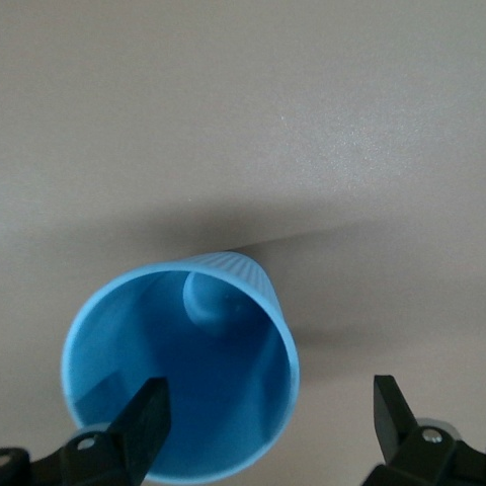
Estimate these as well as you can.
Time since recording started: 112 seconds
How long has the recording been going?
The recording has been going for 112 seconds.
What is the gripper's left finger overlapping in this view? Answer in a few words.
The blue cup's rim and opening
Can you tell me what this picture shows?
A blue cup sits on a plain greyish-beige surface, seen from above with two black gripper fingers at the bottom of the view.
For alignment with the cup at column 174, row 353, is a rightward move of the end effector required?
no
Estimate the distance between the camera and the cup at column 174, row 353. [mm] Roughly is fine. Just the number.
212
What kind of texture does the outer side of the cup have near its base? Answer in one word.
Ribbed
